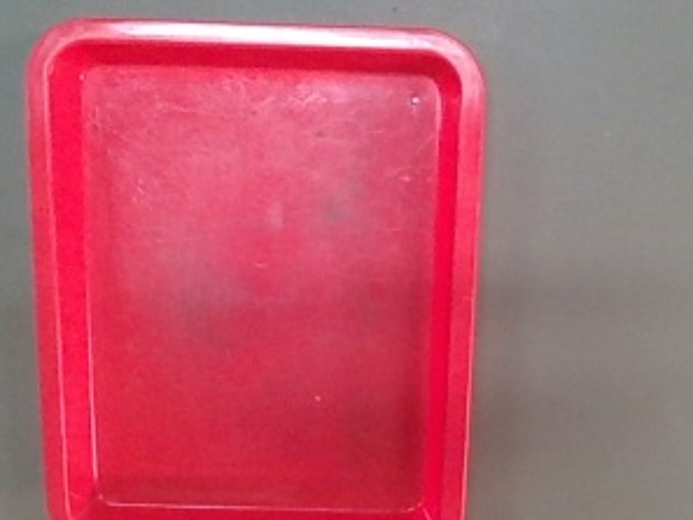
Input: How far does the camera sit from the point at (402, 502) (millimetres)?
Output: 599 mm, roughly.
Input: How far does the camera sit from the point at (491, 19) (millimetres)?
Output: 548 mm, roughly.
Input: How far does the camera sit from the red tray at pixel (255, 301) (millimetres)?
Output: 579 mm, roughly.
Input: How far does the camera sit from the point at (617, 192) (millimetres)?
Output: 562 mm, roughly.
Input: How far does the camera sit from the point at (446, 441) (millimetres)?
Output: 566 mm, roughly.
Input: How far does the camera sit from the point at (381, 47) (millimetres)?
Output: 528 mm, roughly.
